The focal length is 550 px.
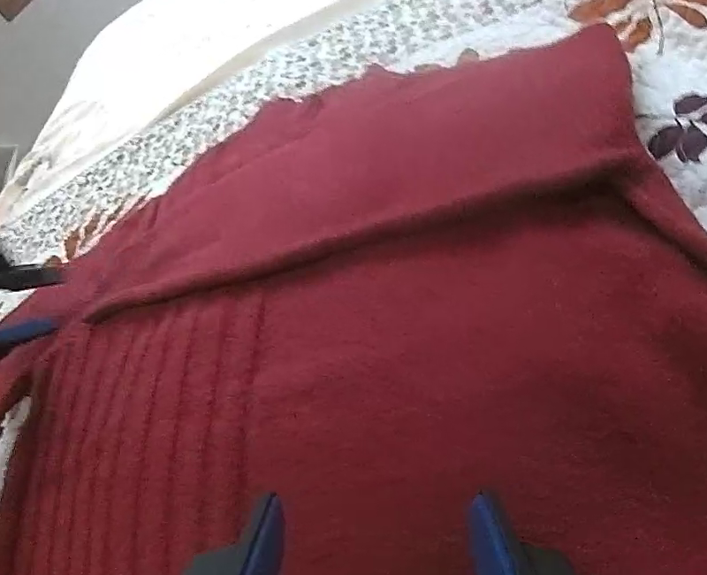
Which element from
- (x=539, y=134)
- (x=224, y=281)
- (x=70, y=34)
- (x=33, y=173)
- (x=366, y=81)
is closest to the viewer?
(x=539, y=134)

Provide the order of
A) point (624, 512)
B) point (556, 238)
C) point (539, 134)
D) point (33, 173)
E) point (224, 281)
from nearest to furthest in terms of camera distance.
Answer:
1. point (624, 512)
2. point (556, 238)
3. point (539, 134)
4. point (224, 281)
5. point (33, 173)

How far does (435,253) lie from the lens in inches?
10.76

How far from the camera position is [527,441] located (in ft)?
0.629

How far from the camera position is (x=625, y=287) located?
0.207m

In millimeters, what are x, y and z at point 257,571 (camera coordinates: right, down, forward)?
(-17, 49, 86)

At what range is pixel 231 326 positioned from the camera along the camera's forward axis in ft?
1.037

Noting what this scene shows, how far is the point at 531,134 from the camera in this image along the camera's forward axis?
0.290 m

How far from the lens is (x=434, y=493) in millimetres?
198

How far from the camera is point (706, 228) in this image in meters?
0.210

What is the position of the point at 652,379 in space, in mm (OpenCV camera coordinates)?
(111, 31, 180)

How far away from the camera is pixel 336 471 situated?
0.736ft

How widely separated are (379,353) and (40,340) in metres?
0.333

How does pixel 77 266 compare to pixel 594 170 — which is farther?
pixel 77 266

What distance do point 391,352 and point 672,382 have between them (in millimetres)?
125

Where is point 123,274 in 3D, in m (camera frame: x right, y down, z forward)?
(-0.189, -0.015, 0.425)

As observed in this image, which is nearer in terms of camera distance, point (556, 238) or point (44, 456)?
point (556, 238)

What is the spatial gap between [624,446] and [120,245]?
0.445m

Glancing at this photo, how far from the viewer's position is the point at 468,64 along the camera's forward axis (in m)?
0.406

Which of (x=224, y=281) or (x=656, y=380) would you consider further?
(x=224, y=281)

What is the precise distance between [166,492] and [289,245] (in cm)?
15.9

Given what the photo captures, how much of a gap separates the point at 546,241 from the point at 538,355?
0.060m

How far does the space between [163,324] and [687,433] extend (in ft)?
1.019
